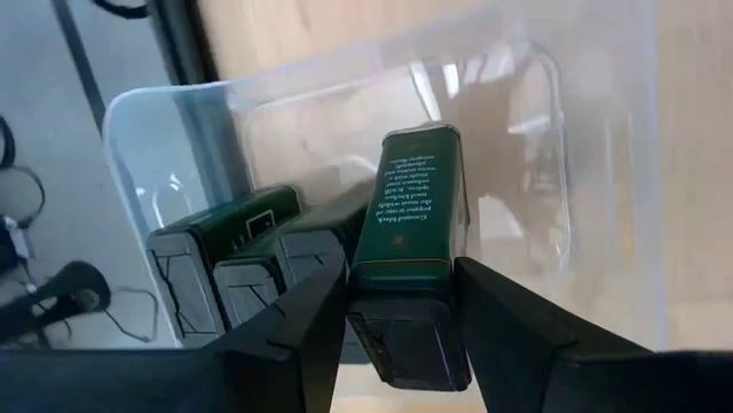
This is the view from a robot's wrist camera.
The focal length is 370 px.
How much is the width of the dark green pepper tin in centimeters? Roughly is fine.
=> 3 cm
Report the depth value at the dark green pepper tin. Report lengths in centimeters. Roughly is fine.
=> 11 cm
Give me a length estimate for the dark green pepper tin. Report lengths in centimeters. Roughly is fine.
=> 9 cm
